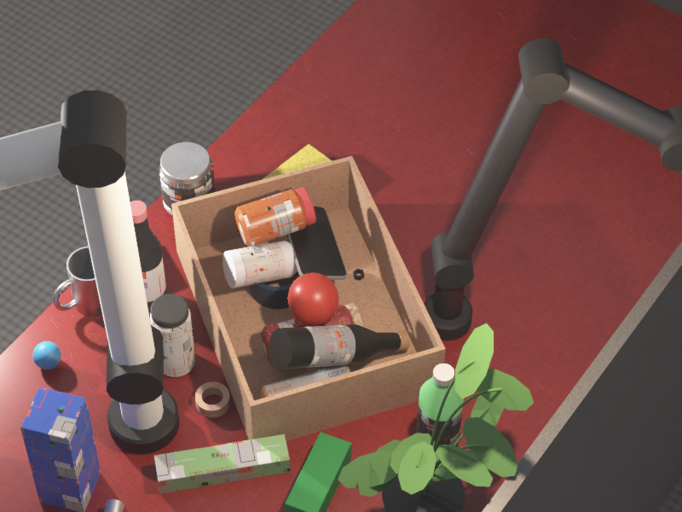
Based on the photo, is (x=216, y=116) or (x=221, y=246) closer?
(x=221, y=246)

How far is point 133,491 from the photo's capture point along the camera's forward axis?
2506mm

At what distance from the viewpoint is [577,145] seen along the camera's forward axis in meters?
2.93

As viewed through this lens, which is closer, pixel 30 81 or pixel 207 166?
pixel 207 166

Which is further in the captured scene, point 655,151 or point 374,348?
point 655,151

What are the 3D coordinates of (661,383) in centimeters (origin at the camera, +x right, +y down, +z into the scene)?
(52.1, 20.7, 279.7)

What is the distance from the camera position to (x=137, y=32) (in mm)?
4300

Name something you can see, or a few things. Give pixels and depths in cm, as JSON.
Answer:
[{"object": "phone", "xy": [318, 248], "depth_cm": 267.8}]

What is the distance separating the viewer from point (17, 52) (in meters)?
4.25

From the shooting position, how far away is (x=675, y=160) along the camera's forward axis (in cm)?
227.6

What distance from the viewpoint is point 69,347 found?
266.3 centimetres

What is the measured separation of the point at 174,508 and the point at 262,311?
37.1 centimetres

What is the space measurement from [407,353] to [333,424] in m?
0.17

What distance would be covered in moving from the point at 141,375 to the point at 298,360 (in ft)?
0.78

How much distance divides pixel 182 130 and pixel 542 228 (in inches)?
58.31

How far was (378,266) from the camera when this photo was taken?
2.75m

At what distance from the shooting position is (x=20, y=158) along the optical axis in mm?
2069

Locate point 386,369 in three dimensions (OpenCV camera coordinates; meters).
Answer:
(0.066, 0.166, 2.508)
